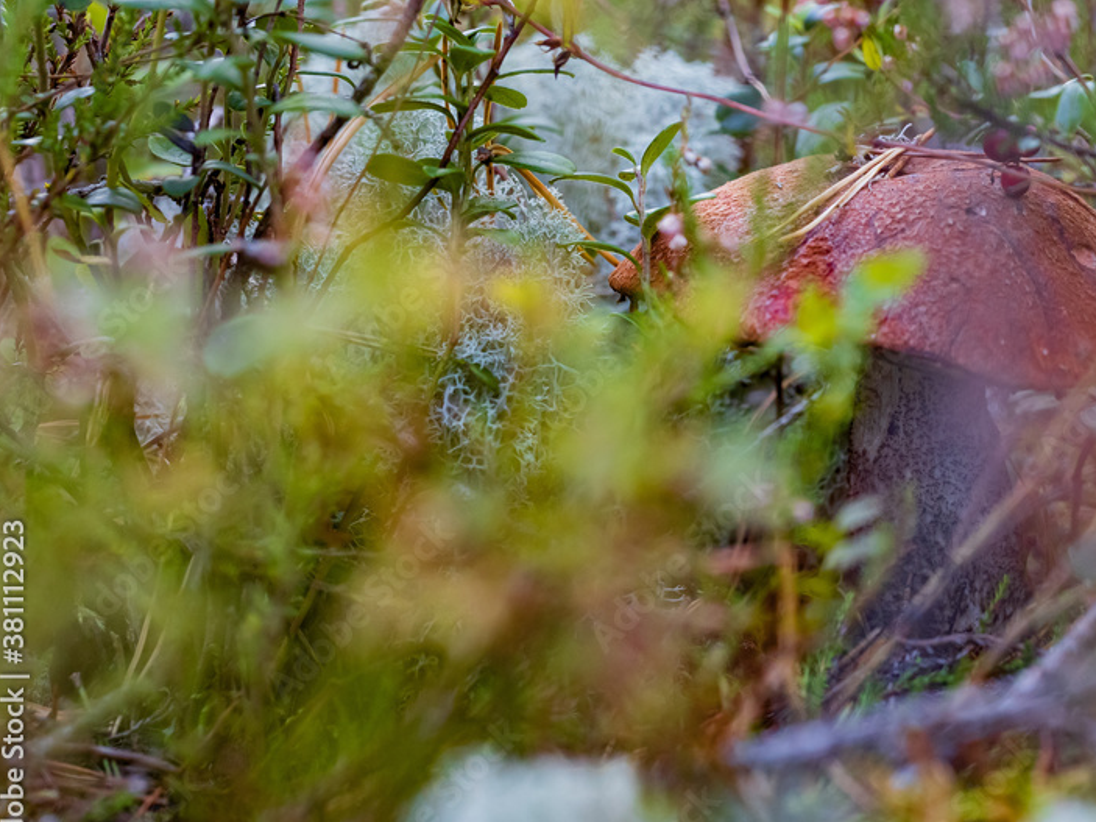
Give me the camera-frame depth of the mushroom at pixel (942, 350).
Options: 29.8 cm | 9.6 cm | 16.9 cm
29.8 cm
